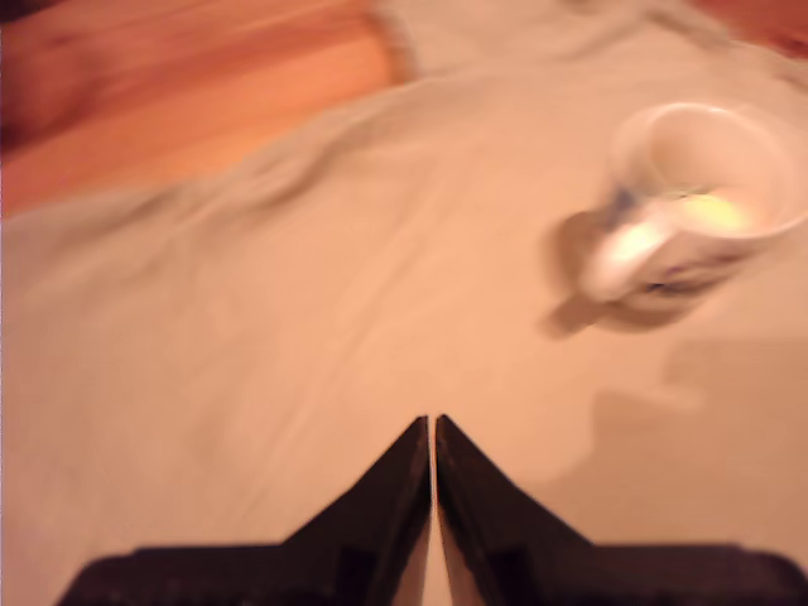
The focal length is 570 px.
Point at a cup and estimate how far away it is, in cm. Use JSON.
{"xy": [708, 195], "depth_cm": 30.3}
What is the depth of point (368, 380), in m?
0.282
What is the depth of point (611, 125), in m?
0.381
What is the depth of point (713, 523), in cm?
25.7
